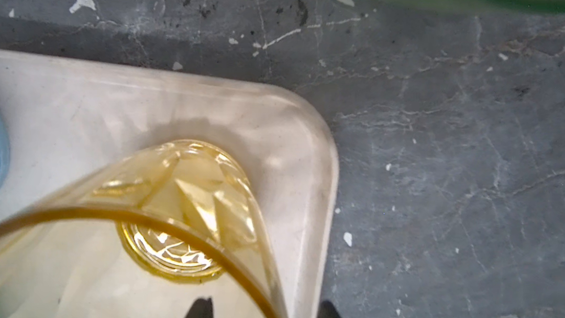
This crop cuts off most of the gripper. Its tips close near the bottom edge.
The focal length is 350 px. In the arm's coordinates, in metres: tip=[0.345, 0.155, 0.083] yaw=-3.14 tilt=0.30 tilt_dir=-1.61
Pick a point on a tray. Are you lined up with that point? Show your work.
Tray: at (84, 112)
Going straight down, the gripper lands at: (269, 316)
Offset right in the picture ≈ -0.080 m
Offset up in the picture ≈ 0.041 m
Picture right, in the arm's axes = (cos(yaw), sin(yaw)) = (cos(-3.14), sin(-3.14)) = (-1.000, -0.002)
Picture up, in the arm's axes = (-sin(yaw), cos(yaw)) = (0.002, -1.000)
Move = offset right × picture right + offset up × picture up = -0.080 × (-1.000, -0.002) + 0.041 × (0.002, -1.000) = (0.080, -0.041) m
Goal = tip + move = (0.345, 0.155) + (0.080, -0.041) = (0.425, 0.114) m
Length of the move = √(0.080² + (-0.041)²) = 0.090 m
Lined up (within 0.02 m)? 0.090 ≥ 0.02, so no
